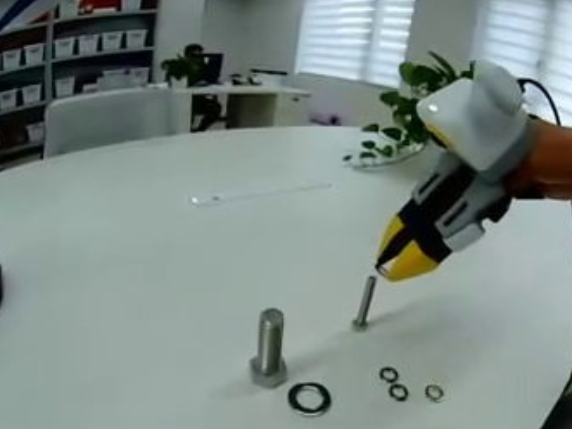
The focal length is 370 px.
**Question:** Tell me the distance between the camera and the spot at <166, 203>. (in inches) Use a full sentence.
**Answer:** The distance between the lens and the spot at <166, 203> is 24.7 in.

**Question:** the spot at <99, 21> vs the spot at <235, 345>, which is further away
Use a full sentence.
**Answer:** Of the two, the spot at <99, 21> and the spot at <235, 345>, the farther is the spot at <99, 21>.

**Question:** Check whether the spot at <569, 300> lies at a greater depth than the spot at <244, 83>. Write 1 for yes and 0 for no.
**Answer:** 0

